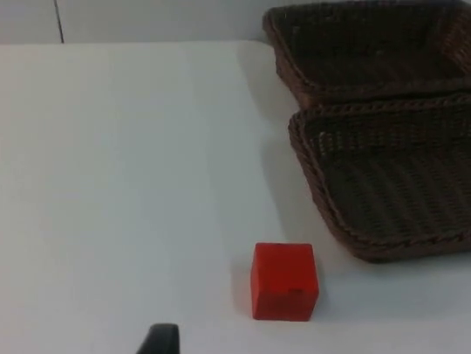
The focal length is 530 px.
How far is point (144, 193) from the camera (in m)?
0.564
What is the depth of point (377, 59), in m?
0.717
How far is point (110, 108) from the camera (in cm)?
65.6
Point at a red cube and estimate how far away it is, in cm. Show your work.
Pixel: (286, 281)
Endpoints: (284, 243), (284, 320)
Size in pixels = 320 - 243 = 77 px
True size ≈ 6.6 cm
Depth = focal length × true size / size in pixels = 530 × 6.6 / 77 = 45.4 cm
